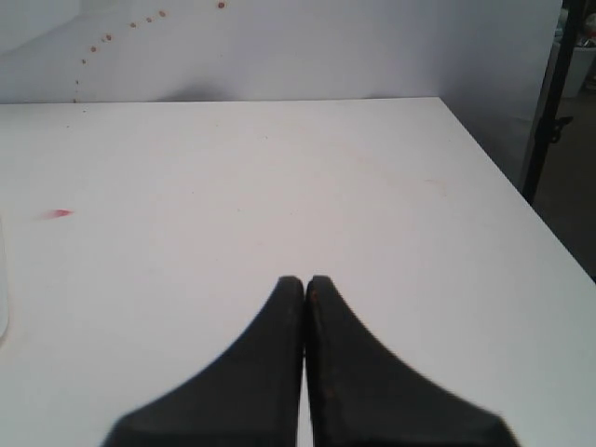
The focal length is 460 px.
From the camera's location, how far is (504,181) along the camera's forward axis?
1.694 ft

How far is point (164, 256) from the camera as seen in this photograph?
40.3 centimetres

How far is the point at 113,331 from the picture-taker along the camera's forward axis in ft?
1.09

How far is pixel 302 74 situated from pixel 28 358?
1.739 feet

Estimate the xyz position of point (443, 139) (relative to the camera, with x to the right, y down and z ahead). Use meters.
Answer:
(0.193, -0.087, 0.607)

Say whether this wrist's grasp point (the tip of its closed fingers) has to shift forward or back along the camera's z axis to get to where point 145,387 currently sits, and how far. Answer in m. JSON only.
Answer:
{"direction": "forward", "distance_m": 0.174}

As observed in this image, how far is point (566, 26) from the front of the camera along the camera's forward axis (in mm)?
690

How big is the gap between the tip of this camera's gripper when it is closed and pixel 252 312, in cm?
23.5

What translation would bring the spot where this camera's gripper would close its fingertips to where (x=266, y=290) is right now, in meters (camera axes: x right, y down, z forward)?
(-0.026, 0.034, 0.248)

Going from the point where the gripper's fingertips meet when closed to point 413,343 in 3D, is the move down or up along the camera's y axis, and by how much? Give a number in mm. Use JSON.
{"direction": "down", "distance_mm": 63}

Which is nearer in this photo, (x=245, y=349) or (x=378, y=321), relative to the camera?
(x=245, y=349)

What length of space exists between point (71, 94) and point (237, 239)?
0.44 m

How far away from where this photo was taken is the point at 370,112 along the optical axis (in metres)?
0.68

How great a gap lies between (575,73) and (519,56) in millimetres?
2566

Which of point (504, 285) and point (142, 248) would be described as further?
point (142, 248)

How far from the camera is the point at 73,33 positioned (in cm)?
64.3

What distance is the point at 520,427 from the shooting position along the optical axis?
10.73 inches

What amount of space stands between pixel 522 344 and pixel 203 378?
31.6 centimetres

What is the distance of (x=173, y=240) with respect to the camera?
0.42 metres

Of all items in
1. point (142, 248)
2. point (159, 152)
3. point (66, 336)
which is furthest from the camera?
point (159, 152)

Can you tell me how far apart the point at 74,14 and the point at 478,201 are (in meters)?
0.57

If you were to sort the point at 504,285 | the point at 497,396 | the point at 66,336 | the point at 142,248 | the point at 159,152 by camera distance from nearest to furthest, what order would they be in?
the point at 497,396 → the point at 66,336 → the point at 504,285 → the point at 142,248 → the point at 159,152

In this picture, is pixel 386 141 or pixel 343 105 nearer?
pixel 386 141

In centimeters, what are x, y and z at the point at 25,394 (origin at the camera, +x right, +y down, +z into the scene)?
(-17.0, 11.9, 29.0)

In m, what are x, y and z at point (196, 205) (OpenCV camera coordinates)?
(-0.103, 0.000, 0.470)

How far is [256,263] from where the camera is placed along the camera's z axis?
0.40 metres

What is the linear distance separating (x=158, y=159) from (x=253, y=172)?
120 mm
